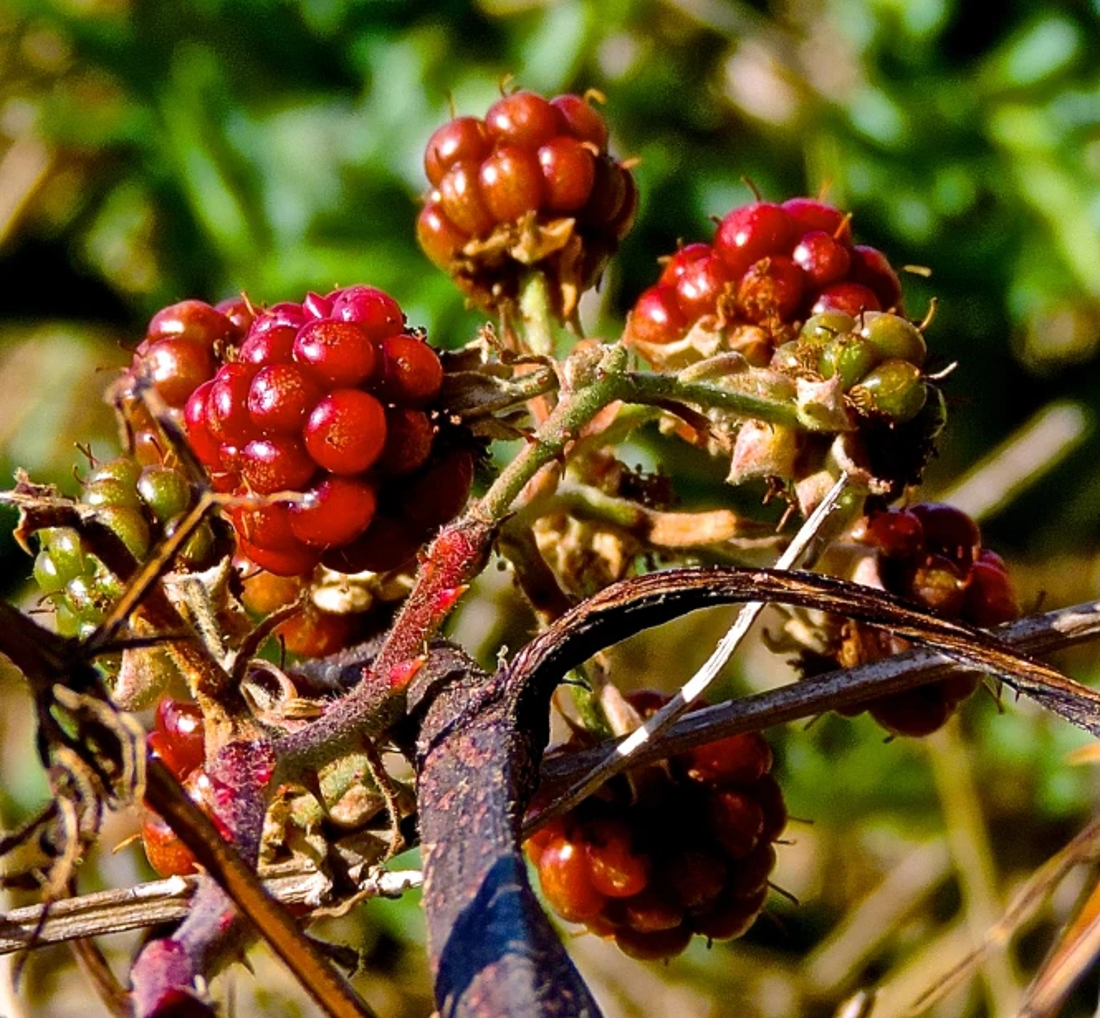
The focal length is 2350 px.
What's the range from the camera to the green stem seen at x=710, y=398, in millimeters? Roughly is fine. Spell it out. one hundred twenty-eight millimetres
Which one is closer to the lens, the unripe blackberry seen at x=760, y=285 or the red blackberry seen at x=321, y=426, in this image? the red blackberry
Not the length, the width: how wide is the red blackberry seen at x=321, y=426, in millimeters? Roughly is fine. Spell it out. eighteen millimetres
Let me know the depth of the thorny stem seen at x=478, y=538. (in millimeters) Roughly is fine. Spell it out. one hundred nineteen millimetres
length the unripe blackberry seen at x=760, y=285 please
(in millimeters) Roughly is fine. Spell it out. sixteen millimetres
